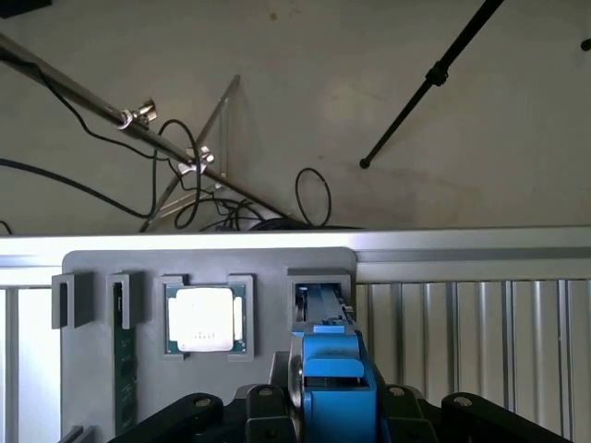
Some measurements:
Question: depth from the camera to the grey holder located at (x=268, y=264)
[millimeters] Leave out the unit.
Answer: 254

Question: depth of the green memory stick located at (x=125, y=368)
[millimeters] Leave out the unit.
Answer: 240

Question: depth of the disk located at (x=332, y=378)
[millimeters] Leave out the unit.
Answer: 101

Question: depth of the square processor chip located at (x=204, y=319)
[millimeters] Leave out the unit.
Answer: 241

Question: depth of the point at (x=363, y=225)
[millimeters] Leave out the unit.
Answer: 1089

